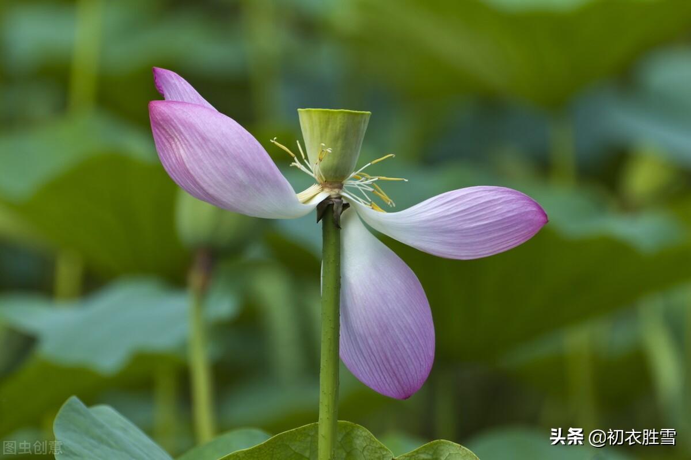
Say the depth of the stamen cluster. Round it.
62 cm

Say the depth of the drooping petal at (463, 222). Round it.
61 cm

Say the depth of the green lotus seed pod at (208, 224). Round it.
102 cm

